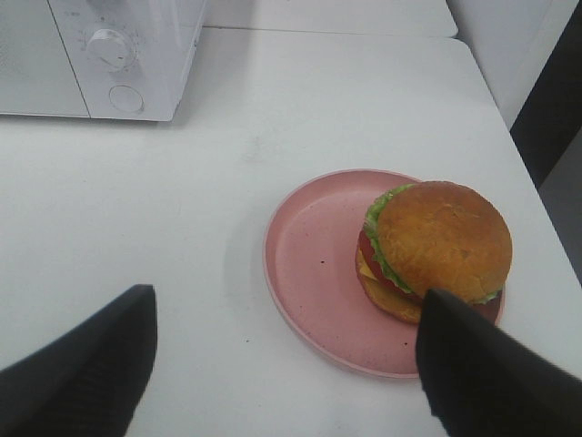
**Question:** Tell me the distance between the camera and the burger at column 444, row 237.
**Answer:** 32.3 cm

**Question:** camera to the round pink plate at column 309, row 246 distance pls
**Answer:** 42.3 cm

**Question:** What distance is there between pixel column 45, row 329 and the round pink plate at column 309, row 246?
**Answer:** 22.9 cm

